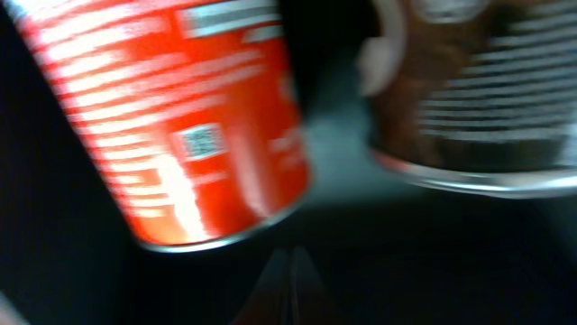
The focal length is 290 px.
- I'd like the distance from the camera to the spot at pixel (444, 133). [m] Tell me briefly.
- Its depth is about 0.07 m.
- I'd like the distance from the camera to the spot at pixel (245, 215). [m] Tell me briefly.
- Its depth is about 0.08 m.
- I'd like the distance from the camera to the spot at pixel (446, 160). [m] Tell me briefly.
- Its depth is about 0.07 m.
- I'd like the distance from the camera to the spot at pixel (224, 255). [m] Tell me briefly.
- Its depth is about 0.17 m.
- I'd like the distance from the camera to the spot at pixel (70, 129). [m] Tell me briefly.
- Its depth is about 0.12 m.
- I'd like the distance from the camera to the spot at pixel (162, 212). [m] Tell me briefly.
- Its depth is about 0.08 m.
